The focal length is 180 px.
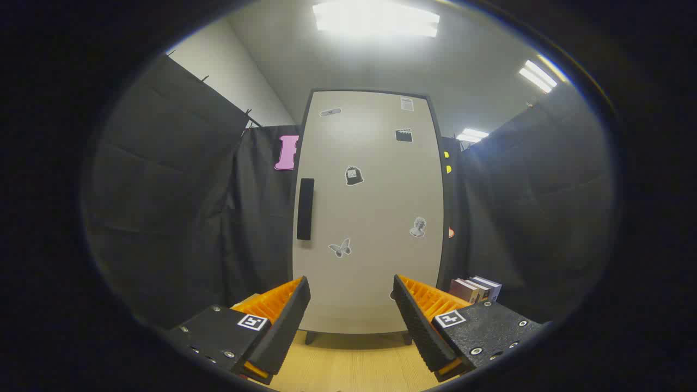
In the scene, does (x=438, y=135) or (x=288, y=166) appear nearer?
(x=438, y=135)

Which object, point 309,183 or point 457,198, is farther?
point 457,198

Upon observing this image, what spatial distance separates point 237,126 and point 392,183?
1.326 m

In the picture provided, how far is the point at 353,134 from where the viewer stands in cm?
40.6

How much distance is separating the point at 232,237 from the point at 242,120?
103.8 cm

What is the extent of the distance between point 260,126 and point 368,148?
141.3cm

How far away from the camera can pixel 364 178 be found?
395 millimetres

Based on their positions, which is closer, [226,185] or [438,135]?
[438,135]

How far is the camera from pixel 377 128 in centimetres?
41.0

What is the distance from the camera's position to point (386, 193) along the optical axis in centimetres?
39.2

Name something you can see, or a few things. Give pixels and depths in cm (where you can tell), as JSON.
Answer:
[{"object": "black vertical bar handle", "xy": [306, 209], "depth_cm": 36.8}, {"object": "light wooden desk", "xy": [348, 365]}]

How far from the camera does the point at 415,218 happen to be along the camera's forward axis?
38.5cm

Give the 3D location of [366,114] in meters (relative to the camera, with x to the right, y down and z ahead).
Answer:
(0.036, -0.269, 0.415)

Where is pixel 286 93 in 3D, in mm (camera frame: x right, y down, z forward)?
(-904, -1724, 1889)

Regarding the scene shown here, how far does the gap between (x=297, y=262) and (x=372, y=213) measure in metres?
0.211

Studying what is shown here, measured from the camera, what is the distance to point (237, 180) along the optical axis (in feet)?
3.244

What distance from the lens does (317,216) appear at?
381 mm

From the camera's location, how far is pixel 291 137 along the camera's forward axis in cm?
125.3
